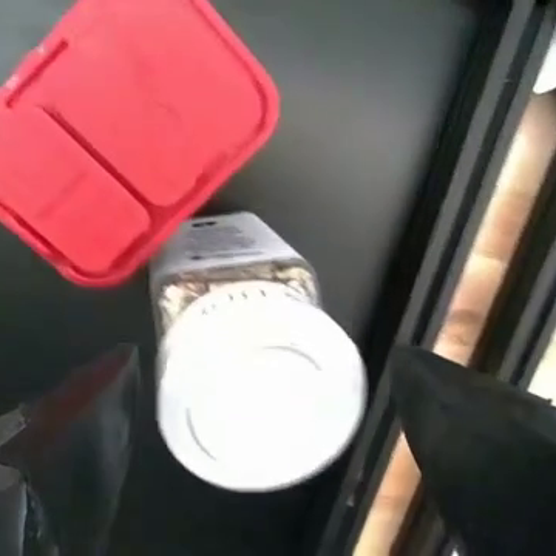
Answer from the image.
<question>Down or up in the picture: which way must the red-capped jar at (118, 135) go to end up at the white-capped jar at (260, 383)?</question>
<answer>down</answer>
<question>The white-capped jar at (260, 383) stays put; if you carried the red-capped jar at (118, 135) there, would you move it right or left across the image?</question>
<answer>right</answer>
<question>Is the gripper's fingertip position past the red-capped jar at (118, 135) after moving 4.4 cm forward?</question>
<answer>yes</answer>
